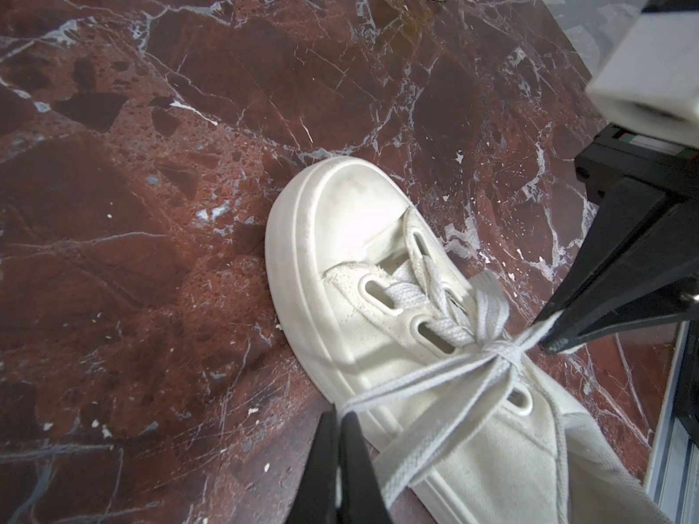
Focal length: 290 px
1. In this picture, how far from the camera is the knot at (495, 358)? Measure in cm. Digits only.
12
2. which one closer to camera, the spot at pixel (359, 478) or the spot at pixel (640, 80)?
spot at pixel (359, 478)
3. For this image, determine the depth of the spot at pixel (363, 104). Measure in cm. Digits only.
24
4. How far does the spot at pixel (25, 359) lie from the point of view of this shot? Measure in cm. Digits only.
12
5. Tell me the distance from the viewpoint to the spot at pixel (185, 505). Measure in cm. Digits only.
13
